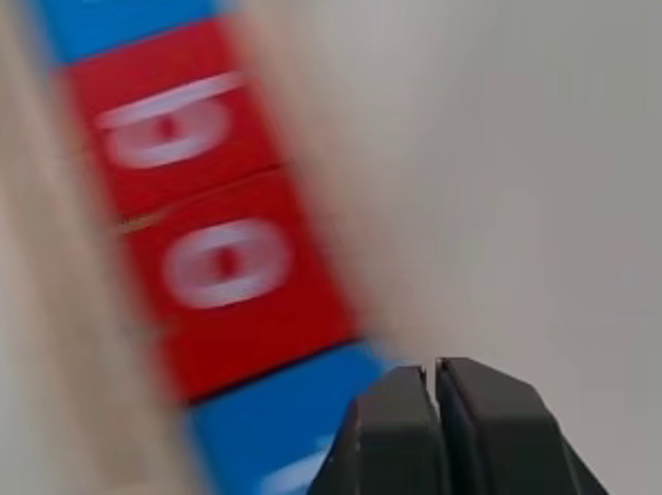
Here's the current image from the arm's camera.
camera depth of the spot at x=141, y=165:
14.7 cm
measured depth of the spot at x=109, y=413:
14.6 cm
farthest of the spot at x=245, y=254 and the spot at x=447, y=394:
the spot at x=245, y=254
estimated depth of the spot at x=383, y=411:
8.1 cm
the spot at x=456, y=369 distance from lens:
9.4 cm
the spot at x=116, y=25 distance from viewpoint:
15.6 cm
measured distance the spot at x=456, y=369 to the spot at x=383, y=411:
1.5 cm
